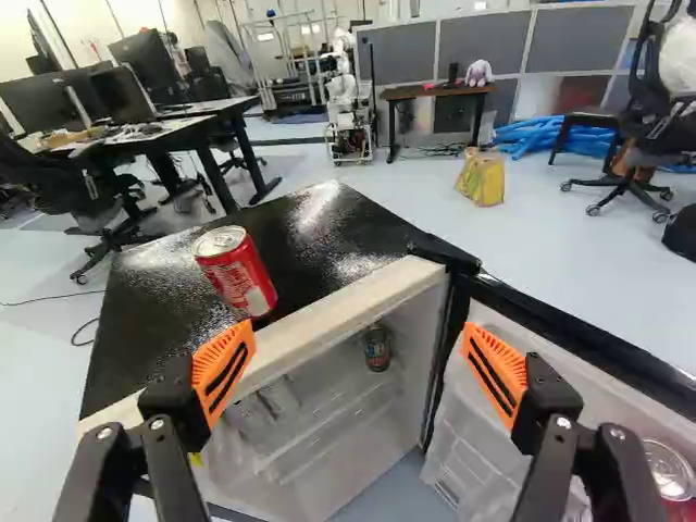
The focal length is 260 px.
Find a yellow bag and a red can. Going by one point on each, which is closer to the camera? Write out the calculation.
Yellow bag: at (481, 178), depth ≈ 193.4 cm
Red can: at (236, 272), depth ≈ 26.7 cm
Comparison: 26.7 < 193.4
Answer: red can
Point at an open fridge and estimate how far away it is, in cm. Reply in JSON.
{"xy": [359, 291], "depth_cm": 33.4}
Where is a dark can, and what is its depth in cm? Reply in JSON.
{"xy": [377, 348], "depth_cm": 60.3}
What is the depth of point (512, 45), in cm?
251.1
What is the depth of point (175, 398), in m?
0.110
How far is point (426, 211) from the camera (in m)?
2.044
